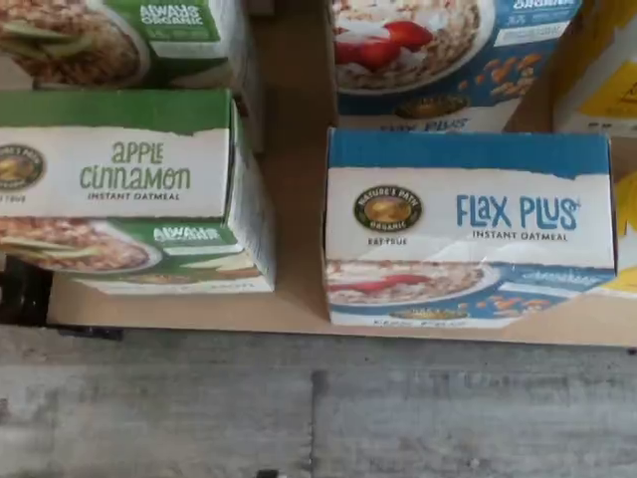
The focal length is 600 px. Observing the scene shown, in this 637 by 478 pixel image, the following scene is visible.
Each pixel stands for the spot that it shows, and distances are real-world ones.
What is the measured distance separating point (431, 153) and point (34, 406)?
44.0 cm

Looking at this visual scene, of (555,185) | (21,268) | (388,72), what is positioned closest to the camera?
(555,185)

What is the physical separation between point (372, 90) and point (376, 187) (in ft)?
0.416

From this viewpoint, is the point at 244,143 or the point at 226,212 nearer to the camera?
the point at 226,212

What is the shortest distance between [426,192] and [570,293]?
9.3cm

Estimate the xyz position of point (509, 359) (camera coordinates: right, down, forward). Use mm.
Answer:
(157, 94, 518)

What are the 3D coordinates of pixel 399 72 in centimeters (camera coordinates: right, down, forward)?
(4.2, -10.2, 34.6)

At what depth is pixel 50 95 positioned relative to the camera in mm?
275

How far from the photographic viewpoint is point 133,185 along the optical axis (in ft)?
0.868

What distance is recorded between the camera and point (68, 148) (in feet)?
0.883

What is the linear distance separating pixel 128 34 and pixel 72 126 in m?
0.070

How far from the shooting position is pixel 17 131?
10.67 inches

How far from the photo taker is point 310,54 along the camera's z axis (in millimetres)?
494

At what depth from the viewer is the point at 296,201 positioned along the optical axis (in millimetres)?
468

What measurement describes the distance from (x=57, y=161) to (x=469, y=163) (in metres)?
0.181

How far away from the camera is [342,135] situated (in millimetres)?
268

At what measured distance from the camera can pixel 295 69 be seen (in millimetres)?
491

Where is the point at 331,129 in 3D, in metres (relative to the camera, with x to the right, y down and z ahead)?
(0.002, -0.054, 0.269)

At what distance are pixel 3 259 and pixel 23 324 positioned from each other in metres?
0.071

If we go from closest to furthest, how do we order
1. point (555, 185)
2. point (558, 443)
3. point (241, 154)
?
1. point (555, 185)
2. point (241, 154)
3. point (558, 443)

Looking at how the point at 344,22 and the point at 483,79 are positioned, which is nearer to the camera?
the point at 344,22

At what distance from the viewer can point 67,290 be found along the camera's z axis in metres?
0.462

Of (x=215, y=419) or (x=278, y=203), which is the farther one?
(x=215, y=419)
